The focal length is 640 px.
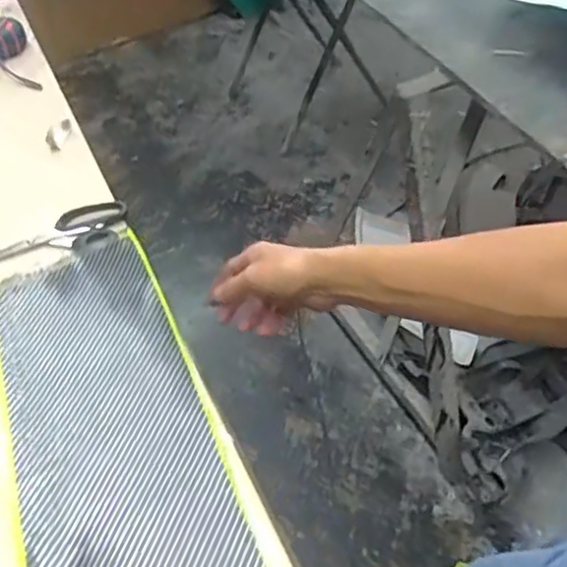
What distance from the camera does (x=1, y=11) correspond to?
1.111 meters

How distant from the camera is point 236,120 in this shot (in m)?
2.209

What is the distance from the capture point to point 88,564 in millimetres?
507

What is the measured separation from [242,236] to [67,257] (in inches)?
45.87

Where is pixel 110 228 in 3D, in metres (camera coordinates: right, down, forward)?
(-0.210, -0.066, 0.761)

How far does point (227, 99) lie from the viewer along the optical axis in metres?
2.426

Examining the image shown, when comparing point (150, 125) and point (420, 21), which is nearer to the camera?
point (420, 21)

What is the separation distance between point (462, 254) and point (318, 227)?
1496 mm

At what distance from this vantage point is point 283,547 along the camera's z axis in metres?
0.523

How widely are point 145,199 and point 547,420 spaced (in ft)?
4.540

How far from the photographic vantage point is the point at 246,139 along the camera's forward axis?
7.128ft

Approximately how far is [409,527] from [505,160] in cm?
115.1

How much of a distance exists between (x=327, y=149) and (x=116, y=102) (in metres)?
0.851

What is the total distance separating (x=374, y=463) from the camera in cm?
146.2

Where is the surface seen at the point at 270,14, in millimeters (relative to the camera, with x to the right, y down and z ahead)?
(-55, -1093, 2576)

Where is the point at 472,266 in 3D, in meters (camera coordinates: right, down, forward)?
(0.131, -0.012, 0.450)

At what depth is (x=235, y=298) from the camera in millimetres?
595

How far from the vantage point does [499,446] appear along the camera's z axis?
4.602ft

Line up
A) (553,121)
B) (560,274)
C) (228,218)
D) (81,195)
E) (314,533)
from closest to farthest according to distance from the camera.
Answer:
(560,274) → (81,195) → (553,121) → (314,533) → (228,218)

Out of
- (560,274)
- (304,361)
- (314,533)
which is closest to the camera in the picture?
(560,274)

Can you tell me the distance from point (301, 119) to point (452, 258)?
1776 mm

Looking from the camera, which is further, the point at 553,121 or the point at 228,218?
the point at 228,218

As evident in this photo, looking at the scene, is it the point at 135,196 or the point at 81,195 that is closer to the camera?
the point at 81,195
